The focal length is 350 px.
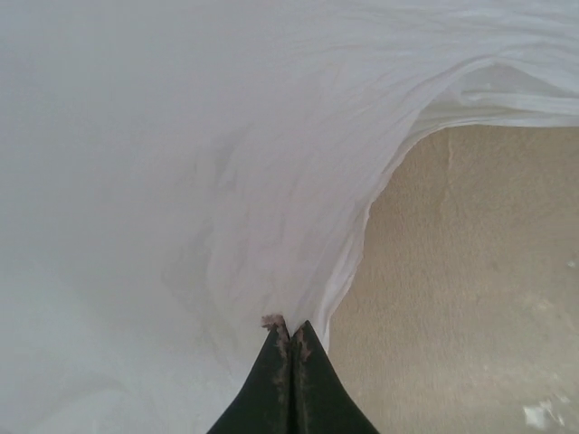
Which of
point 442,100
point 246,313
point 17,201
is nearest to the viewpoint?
point 442,100

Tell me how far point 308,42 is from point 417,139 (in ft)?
0.19

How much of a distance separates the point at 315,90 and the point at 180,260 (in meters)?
0.10

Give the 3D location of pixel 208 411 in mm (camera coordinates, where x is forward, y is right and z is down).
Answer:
(166, -37, 94)

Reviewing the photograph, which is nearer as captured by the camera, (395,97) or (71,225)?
(395,97)

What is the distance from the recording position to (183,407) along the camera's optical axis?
0.556 ft

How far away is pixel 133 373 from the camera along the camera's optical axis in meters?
0.17

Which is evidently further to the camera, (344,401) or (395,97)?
(395,97)

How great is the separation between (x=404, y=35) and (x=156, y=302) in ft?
0.51

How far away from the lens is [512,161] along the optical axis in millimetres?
127

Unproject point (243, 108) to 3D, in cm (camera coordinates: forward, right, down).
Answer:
(14.7, -1.7, -4.4)

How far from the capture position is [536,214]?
0.13 m

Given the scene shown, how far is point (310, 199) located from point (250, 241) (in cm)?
3.3

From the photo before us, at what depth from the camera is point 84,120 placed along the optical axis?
165 millimetres

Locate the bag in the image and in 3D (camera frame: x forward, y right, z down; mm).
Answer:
(182, 180), at (157, -46, -15)

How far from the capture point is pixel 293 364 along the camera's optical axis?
0.07m

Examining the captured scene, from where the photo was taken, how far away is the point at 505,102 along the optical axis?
0.12 m

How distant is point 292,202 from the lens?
0.14 m
